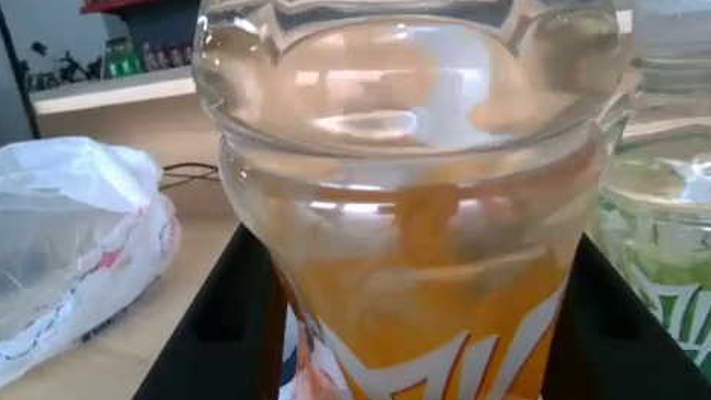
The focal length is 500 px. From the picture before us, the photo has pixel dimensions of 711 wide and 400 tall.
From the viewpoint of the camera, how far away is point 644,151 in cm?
15.5

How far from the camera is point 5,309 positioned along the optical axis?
1.716 ft

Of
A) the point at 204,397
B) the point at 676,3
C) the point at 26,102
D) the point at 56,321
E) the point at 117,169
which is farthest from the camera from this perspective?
the point at 26,102

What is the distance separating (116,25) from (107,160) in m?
2.21

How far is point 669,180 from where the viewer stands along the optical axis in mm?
151

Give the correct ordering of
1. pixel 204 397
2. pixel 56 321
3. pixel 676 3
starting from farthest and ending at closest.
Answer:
pixel 56 321 → pixel 676 3 → pixel 204 397

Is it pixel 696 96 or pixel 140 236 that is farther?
pixel 140 236

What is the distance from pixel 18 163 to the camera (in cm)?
54.2

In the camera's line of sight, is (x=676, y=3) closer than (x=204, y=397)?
No

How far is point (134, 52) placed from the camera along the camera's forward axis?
2409 mm

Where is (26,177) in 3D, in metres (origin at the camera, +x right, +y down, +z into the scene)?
(-0.358, -0.024, 0.545)

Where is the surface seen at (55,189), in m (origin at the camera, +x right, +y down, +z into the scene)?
(-0.338, -0.012, 0.563)

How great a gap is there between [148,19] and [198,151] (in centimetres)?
188.2

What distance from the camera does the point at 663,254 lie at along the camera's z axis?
0.15m

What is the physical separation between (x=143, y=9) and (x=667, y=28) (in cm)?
254.2

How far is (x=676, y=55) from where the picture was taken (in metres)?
0.15

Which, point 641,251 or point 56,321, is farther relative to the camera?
point 56,321

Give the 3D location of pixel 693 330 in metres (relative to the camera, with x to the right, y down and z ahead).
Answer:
(0.108, 0.042, 0.156)

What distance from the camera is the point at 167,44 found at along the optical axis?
2.34 m

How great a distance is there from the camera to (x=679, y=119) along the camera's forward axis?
15.2 centimetres

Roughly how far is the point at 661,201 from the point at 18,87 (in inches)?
30.46

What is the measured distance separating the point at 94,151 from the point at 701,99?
1.848ft

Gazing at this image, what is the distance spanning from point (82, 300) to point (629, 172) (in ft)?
1.40
